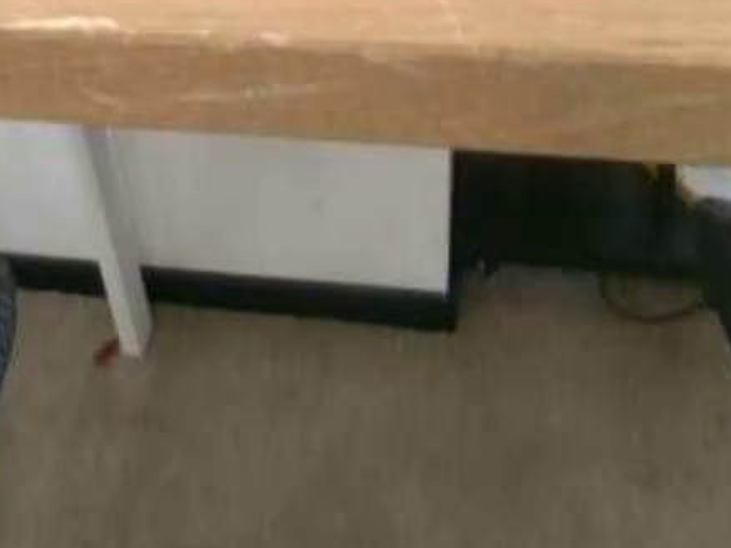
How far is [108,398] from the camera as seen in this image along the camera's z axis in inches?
43.77

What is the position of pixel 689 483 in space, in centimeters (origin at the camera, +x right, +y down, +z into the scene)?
(37.8, 18.3, 103.1)

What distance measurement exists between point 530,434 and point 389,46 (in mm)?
925

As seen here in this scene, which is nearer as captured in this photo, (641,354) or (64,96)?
(64,96)

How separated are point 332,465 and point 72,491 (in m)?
0.332

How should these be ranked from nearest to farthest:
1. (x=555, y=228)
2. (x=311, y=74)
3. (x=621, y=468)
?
(x=311, y=74)
(x=621, y=468)
(x=555, y=228)

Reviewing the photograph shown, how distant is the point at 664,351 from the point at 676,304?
0.077 metres

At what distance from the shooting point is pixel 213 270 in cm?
119.3

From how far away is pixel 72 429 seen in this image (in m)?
1.083

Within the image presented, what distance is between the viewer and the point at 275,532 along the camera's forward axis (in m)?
1.003

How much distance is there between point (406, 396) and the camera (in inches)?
43.76

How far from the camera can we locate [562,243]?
4.057ft

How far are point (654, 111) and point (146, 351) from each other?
3.447 ft

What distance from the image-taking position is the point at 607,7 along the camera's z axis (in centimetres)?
19.2

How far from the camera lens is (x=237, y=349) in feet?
3.813

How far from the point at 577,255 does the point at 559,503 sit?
0.316 metres

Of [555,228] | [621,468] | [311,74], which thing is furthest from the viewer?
[555,228]

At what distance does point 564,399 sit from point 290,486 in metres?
0.363

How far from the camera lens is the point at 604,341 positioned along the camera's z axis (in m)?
1.162

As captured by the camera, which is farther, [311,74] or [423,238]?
[423,238]

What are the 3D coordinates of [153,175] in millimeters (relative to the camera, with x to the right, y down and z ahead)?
(-298, -104, 1119)

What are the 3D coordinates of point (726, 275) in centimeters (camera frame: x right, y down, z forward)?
(4.9, 0.0, 11.7)

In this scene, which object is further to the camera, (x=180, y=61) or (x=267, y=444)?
(x=267, y=444)
